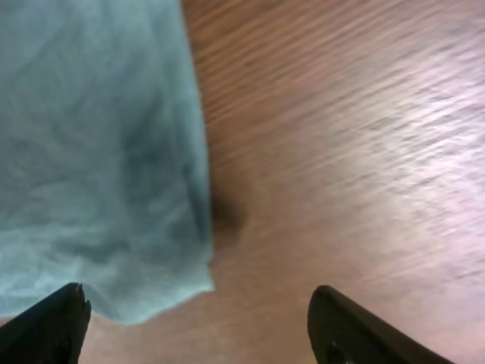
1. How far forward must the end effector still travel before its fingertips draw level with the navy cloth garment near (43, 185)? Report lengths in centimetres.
about 3.0 cm
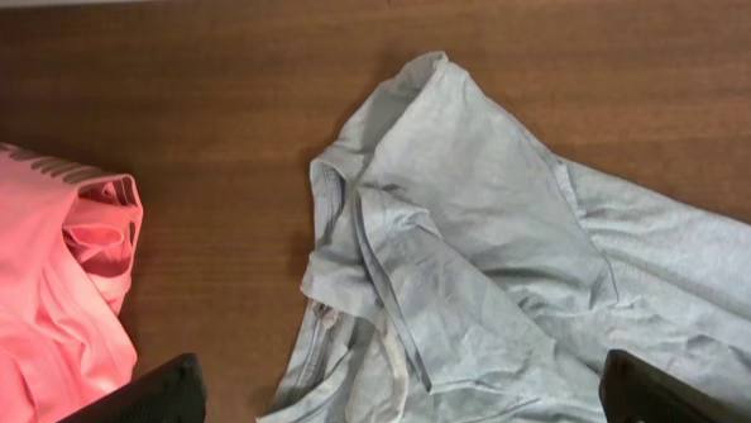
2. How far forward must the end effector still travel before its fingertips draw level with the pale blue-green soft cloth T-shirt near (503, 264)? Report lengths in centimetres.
about 17.9 cm
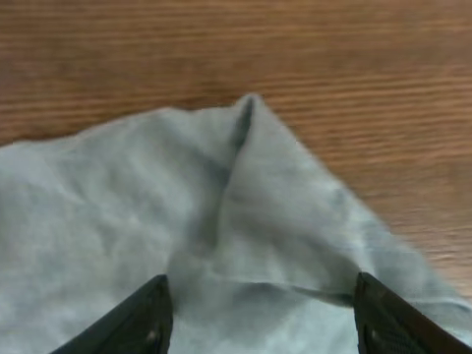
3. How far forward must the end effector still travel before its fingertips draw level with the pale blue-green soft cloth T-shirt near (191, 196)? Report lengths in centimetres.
about 1.8 cm
